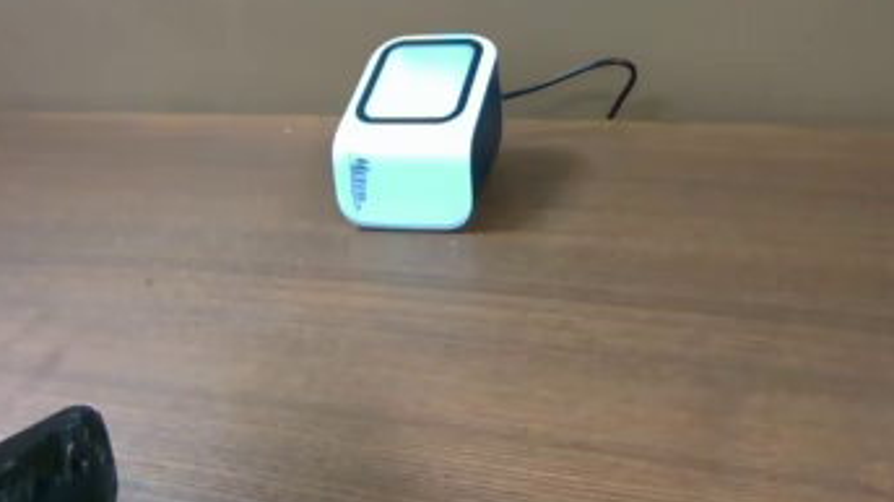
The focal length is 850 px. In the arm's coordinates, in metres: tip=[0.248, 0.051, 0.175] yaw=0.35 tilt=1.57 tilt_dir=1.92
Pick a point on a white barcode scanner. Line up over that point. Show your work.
White barcode scanner: pixel (419, 131)
Spot straight below the gripper: below the picture
Offset right in the picture ≈ -0.073 m
Offset up in the picture ≈ 0.394 m
Picture right, in the arm's axes = (cos(yaw), sin(yaw)) = (cos(0.35), sin(0.35)) = (0.939, 0.343)
Picture up, in the arm's axes = (-sin(yaw), cos(yaw)) = (-0.343, 0.939)
Move = offset right × picture right + offset up × picture up = -0.073 × (0.939, 0.343) + 0.394 × (-0.343, 0.939) = (-0.204, 0.345) m
New position = tip + move = (0.248, 0.051) + (-0.204, 0.345) = (0.044, 0.396) m
Distance to move = √((-0.204)² + 0.345²) = 0.401 m
Already lined up (within 0.02 m)? 0.401 ≥ 0.02, so no
